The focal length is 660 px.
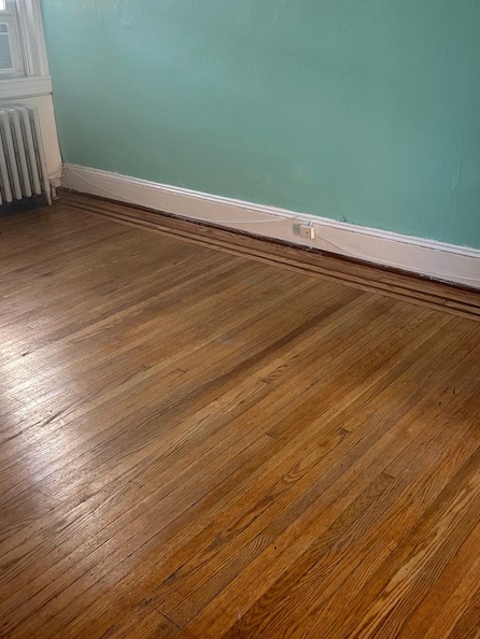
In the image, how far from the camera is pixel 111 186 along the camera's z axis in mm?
4422

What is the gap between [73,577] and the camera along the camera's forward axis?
1.60 metres

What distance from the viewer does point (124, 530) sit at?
1.72 metres

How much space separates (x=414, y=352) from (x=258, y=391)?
2.08ft

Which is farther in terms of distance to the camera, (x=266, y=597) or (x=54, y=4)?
(x=54, y=4)

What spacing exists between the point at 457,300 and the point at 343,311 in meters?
0.51

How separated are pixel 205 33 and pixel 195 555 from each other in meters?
2.84

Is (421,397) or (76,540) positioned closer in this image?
(76,540)

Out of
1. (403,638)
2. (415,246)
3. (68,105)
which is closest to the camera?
(403,638)

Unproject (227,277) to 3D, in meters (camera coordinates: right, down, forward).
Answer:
(-0.06, -0.21, 3.21)

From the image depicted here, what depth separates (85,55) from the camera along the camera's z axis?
4.19 m

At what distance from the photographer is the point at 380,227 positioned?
3189mm

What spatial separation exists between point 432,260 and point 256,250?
37.1 inches

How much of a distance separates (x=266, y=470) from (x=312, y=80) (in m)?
2.05

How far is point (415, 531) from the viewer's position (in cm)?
168

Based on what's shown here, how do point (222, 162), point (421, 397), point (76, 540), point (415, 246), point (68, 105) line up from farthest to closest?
point (68, 105)
point (222, 162)
point (415, 246)
point (421, 397)
point (76, 540)

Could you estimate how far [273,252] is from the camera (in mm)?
3483

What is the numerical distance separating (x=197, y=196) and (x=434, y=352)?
1.94m

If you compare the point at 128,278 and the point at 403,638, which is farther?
the point at 128,278

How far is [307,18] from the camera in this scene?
120 inches

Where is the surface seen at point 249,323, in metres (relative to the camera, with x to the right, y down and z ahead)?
(0.04, 0.01, 2.76)

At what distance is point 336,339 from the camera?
2.59 metres

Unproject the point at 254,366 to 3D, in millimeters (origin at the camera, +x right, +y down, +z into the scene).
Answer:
(54, 170, 2435)
